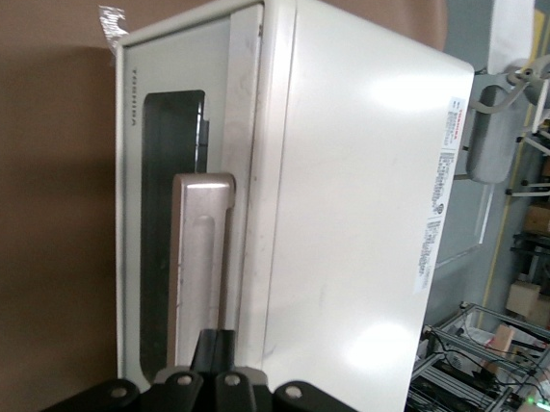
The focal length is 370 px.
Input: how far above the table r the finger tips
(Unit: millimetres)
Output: 217 millimeters
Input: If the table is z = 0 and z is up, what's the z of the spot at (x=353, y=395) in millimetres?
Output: 211 millimeters
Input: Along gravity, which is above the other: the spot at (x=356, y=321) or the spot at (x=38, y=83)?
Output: The spot at (x=356, y=321)
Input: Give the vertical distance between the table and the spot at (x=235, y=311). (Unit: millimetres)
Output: 202 millimeters
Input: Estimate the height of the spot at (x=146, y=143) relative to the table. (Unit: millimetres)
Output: 83 millimeters
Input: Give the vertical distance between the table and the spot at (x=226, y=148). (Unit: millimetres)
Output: 182 millimeters
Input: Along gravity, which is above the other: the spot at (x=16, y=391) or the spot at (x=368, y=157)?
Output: The spot at (x=368, y=157)
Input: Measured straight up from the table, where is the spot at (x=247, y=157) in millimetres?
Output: 200 millimeters
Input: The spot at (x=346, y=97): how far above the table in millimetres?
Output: 209 millimeters
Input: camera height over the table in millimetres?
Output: 326 millimeters
